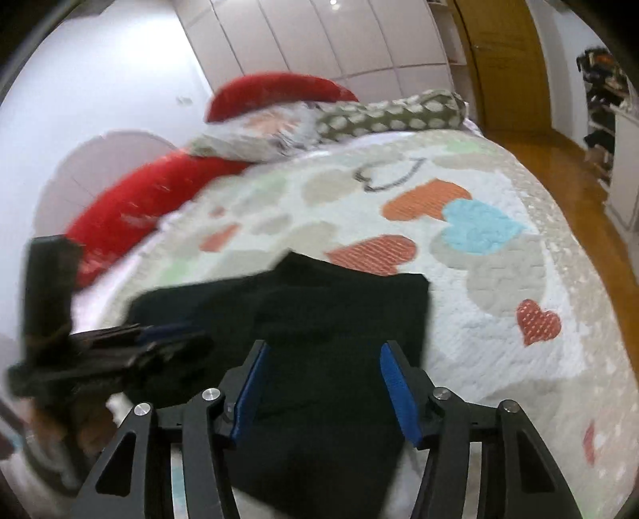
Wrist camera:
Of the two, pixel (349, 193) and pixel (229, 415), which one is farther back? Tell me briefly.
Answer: Probably pixel (349, 193).
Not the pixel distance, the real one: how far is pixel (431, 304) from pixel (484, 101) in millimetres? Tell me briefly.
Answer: Close to 2750 mm.
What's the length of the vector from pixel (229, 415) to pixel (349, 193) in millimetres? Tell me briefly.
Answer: Looks like 355 mm.
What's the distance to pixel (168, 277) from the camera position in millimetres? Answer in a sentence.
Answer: The camera is 396 mm from pixel (168, 277).
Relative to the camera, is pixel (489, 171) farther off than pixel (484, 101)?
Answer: No
